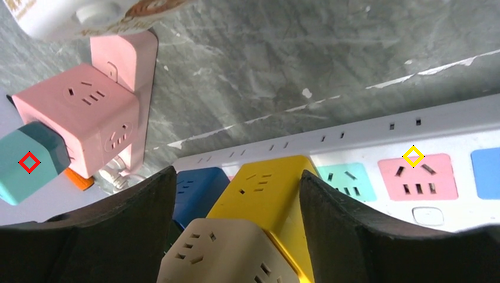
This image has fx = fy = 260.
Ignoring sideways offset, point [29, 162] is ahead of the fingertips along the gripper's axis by 12 millimetres.
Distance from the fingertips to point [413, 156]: 95 millimetres.
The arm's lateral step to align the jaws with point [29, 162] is 137 millimetres to the left.
